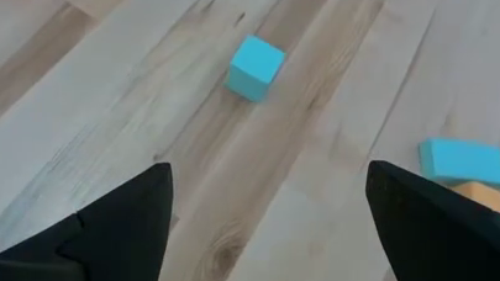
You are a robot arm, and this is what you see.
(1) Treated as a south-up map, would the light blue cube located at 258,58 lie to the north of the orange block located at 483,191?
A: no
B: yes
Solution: A: no
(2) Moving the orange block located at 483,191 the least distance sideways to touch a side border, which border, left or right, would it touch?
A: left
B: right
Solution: B: right
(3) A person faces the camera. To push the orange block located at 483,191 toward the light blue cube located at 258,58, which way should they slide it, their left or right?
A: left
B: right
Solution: B: right
